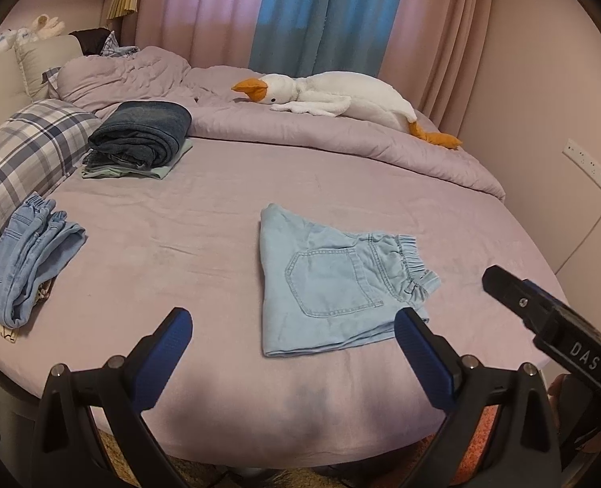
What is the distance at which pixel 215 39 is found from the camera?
0.96 metres

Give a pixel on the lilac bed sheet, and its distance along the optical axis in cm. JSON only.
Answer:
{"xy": [176, 219], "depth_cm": 36.3}

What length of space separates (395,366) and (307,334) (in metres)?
0.12

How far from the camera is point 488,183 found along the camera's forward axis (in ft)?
2.50

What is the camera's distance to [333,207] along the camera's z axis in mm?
470

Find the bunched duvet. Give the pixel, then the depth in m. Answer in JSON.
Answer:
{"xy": [296, 127], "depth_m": 0.627}

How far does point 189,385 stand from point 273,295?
0.14 metres

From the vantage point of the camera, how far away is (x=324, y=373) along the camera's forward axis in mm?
240

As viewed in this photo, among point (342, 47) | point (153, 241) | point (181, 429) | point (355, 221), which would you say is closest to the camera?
point (181, 429)

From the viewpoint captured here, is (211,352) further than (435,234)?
No

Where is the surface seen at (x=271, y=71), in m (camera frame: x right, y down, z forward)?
(-0.155, -0.967, 1.131)

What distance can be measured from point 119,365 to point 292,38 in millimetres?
1518

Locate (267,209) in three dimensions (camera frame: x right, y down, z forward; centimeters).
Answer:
(-4.6, -4.8, 34.3)

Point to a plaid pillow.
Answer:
[24,151]

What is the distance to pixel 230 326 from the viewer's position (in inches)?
10.15

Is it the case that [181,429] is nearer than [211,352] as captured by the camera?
Yes

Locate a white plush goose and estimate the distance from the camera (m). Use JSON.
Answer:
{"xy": [336, 95], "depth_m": 0.747}

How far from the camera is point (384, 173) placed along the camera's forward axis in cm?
64.8

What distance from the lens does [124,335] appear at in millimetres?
212

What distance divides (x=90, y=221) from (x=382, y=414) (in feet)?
1.70

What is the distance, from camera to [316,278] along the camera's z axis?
30.2 cm
